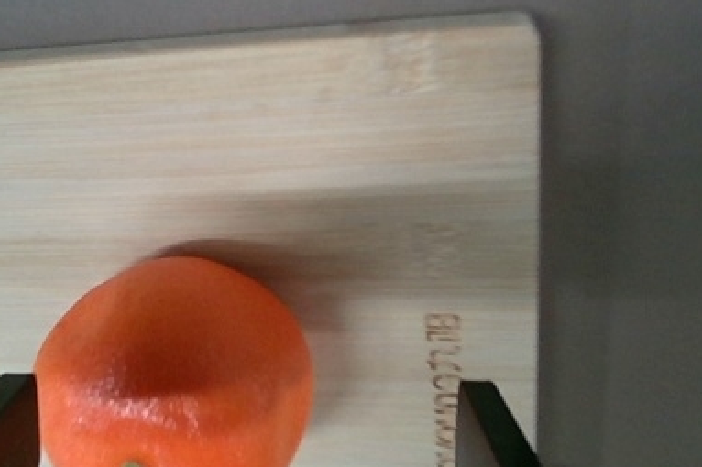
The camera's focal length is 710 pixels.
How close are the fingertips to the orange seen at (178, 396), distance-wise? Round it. 2 centimetres.
